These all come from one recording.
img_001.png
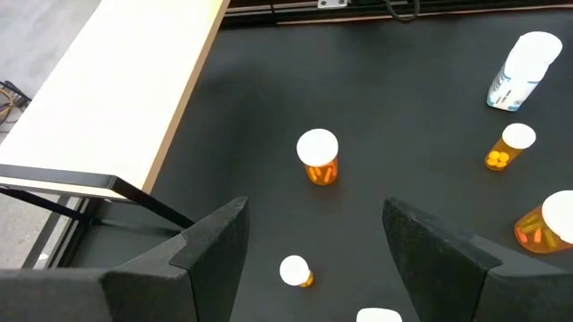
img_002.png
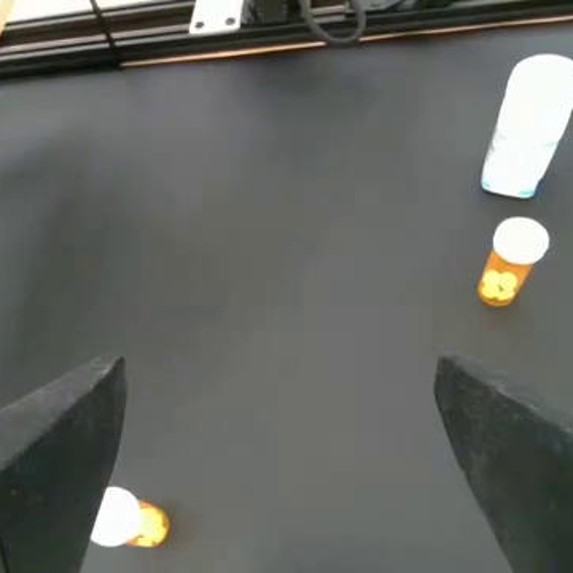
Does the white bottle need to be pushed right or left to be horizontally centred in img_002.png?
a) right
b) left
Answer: b
